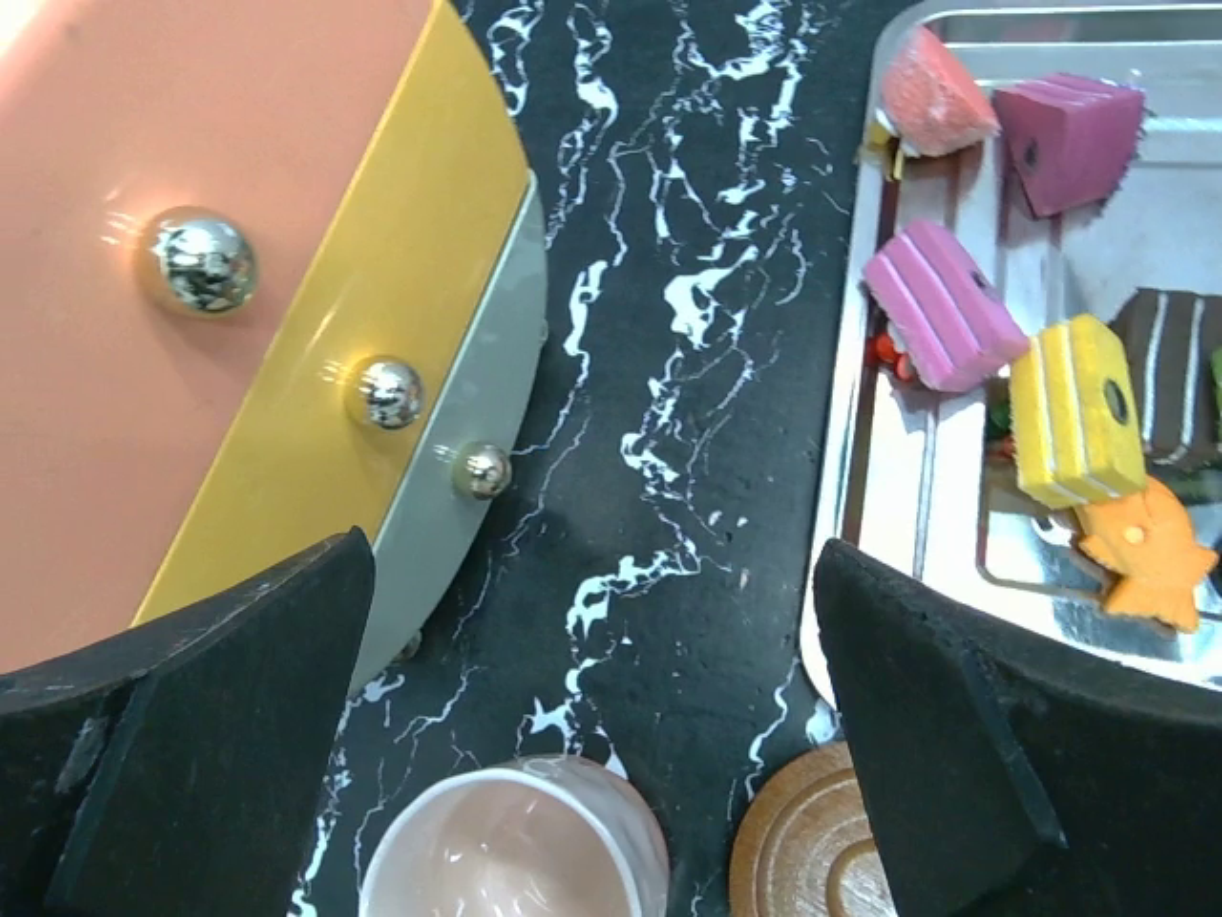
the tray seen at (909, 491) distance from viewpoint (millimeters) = 309
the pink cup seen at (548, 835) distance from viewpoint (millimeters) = 294
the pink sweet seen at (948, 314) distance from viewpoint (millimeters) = 289
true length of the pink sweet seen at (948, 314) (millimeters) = 68
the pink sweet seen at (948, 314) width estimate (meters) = 0.038
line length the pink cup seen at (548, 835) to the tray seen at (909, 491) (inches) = 7.9
